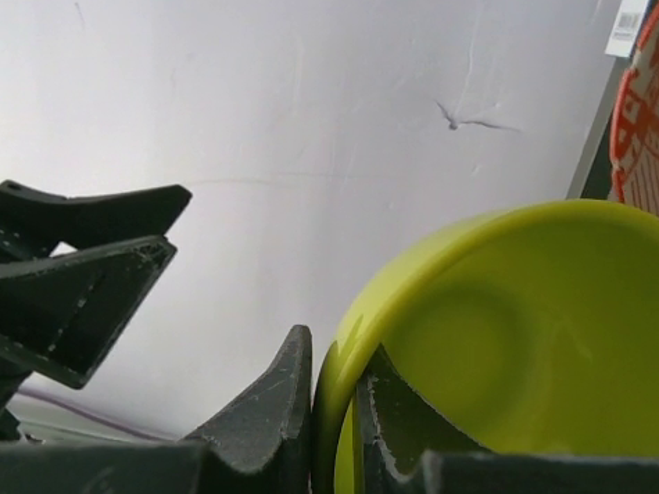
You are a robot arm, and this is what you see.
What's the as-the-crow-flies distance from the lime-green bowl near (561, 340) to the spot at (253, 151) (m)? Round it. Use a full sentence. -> The actual distance between the lime-green bowl near (561, 340) and the spot at (253, 151) is close to 0.51 meters.
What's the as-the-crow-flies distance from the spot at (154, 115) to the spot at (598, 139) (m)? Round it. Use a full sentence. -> The actual distance between the spot at (154, 115) and the spot at (598, 139) is close to 0.46 meters.
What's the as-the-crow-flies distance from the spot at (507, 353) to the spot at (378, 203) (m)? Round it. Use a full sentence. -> The actual distance between the spot at (507, 353) and the spot at (378, 203) is close to 0.47 meters.
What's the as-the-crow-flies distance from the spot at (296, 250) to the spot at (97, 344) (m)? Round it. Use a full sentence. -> The actual distance between the spot at (296, 250) and the spot at (97, 344) is close to 0.41 meters.
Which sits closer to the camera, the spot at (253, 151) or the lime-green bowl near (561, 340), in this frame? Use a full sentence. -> Depth-wise, of the spot at (253, 151) and the lime-green bowl near (561, 340), the nearer is the lime-green bowl near (561, 340).
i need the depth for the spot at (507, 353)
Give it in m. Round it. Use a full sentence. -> The z-distance from the camera to the spot at (507, 353) is 0.17 meters.
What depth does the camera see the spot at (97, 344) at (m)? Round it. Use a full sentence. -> The camera is separated from the spot at (97, 344) by 0.28 meters.
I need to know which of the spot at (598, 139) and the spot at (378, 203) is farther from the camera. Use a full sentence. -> Comparing the spot at (378, 203) and the spot at (598, 139), the more distant object is the spot at (378, 203).
